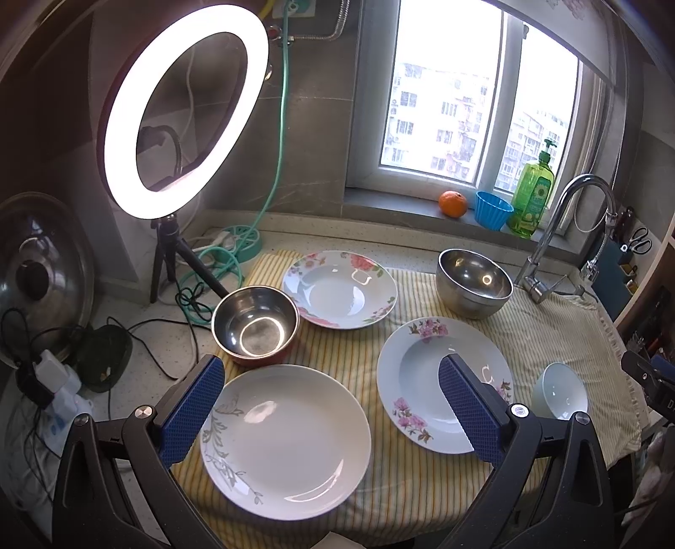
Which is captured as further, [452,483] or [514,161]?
[514,161]

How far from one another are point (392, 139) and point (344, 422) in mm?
647

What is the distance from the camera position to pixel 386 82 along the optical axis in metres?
0.48

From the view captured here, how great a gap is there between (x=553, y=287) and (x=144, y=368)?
80.1cm

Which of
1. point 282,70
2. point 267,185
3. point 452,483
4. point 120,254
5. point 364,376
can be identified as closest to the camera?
point 452,483

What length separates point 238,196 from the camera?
585mm

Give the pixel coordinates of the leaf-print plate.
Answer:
(287, 435)

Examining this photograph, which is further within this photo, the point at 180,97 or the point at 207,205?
the point at 207,205

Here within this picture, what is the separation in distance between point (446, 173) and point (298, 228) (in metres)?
0.44

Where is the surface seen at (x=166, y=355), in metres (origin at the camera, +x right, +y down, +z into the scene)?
(-0.267, 0.119, 0.339)

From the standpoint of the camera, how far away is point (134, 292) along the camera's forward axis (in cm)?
39.3

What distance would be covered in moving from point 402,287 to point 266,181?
1.256ft

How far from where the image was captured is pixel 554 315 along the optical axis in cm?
41.9

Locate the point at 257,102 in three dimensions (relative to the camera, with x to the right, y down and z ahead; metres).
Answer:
(-0.157, -0.371, 0.433)

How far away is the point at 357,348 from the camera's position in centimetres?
34.9

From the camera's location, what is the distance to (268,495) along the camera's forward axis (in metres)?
0.19

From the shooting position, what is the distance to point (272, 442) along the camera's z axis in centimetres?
24.4

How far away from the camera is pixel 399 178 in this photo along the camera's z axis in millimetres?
635
